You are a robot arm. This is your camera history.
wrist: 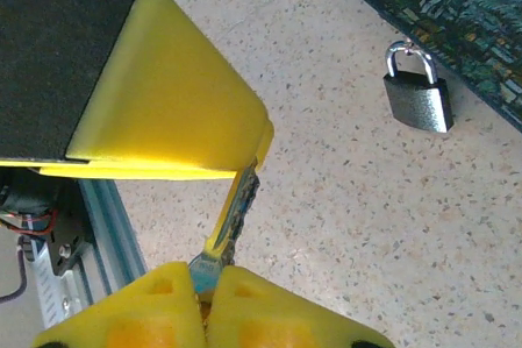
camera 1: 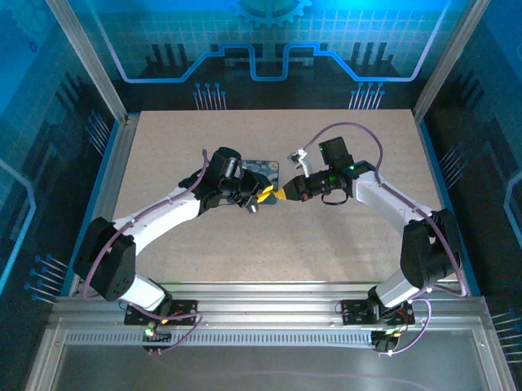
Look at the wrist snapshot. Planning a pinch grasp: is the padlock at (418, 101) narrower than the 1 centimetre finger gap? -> no
